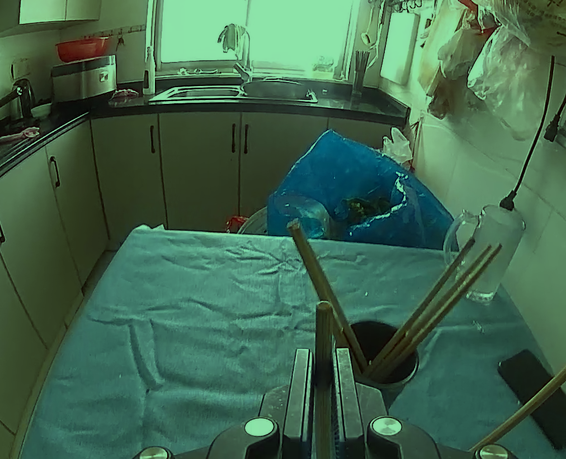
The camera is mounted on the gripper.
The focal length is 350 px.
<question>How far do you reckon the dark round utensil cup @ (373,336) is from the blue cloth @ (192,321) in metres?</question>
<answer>0.242 metres</answer>
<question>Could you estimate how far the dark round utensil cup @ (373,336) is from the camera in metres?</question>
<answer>0.325 metres</answer>
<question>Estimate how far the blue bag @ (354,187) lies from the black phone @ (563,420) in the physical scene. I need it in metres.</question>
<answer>0.712 metres</answer>
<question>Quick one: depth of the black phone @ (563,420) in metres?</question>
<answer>0.288 metres</answer>
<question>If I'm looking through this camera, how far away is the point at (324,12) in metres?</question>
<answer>1.697 metres</answer>
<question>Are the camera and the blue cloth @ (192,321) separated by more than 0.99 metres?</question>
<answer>No</answer>
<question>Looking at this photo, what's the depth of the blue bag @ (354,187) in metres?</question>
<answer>0.876 metres</answer>
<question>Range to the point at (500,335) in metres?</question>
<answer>0.441 metres</answer>
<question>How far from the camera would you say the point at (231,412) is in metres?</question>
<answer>0.329 metres</answer>
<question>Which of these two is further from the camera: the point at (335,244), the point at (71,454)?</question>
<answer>The point at (335,244)</answer>
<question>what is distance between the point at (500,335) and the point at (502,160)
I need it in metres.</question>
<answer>0.491 metres</answer>
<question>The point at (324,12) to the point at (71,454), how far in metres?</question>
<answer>2.124 metres</answer>
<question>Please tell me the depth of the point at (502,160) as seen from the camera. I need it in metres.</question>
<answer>0.722 metres</answer>
